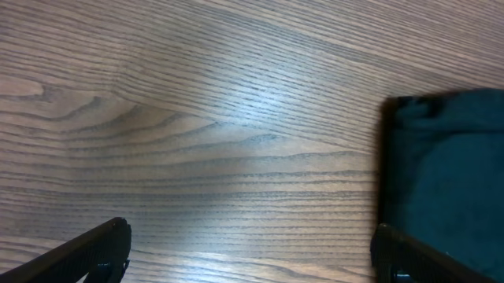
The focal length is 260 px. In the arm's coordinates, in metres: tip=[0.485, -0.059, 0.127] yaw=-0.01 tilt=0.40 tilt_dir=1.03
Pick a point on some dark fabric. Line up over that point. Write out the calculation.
Dark fabric: at (442, 200)
Where the gripper would land: (220, 163)
Offset right in the picture ≈ 0.217 m
Offset up in the picture ≈ -0.041 m
Picture right, in the arm's axes = (cos(yaw), sin(yaw)) = (cos(-0.01), sin(-0.01)) = (1.000, -0.010)
Picture up, in the arm's axes = (-sin(yaw), cos(yaw)) = (0.010, 1.000)
Move = offset right · picture right + offset up · picture up = 0.217 · (1.000, -0.010) + (-0.041) · (0.010, 1.000) = (0.217, -0.043) m
New position = tip + move = (0.485, -0.059) + (0.217, -0.043) = (0.702, -0.102) m
Distance to move = √(0.217² + (-0.043)²) = 0.221 m
Lined up before moving (within 0.02 m)? 0.221 ≥ 0.02, so no
